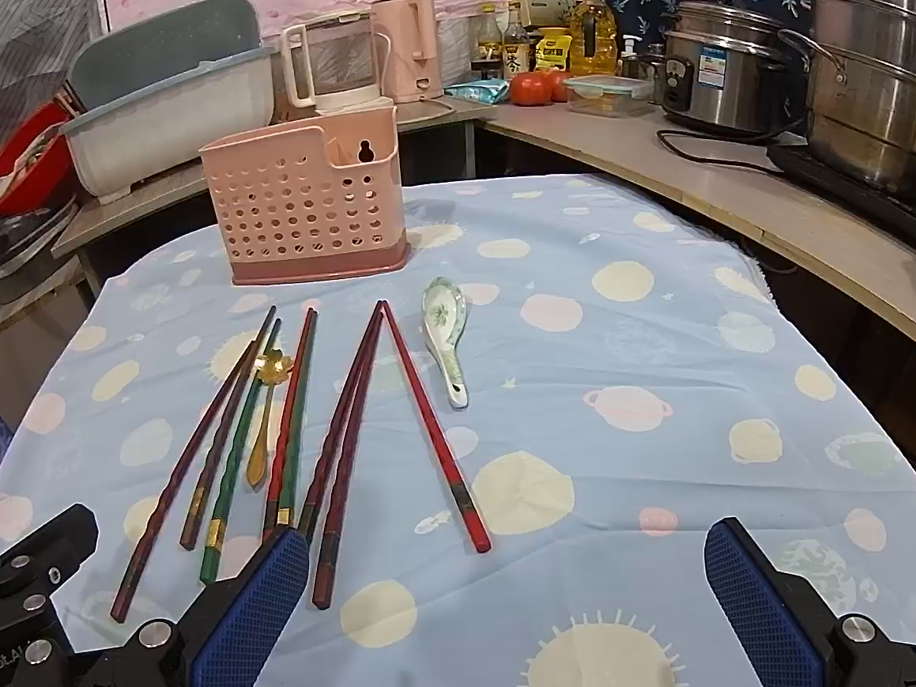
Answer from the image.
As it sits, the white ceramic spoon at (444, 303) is 2.2 centimetres tall.
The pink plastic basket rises 13.8 centimetres from the table.
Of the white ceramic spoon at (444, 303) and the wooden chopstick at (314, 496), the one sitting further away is the white ceramic spoon.
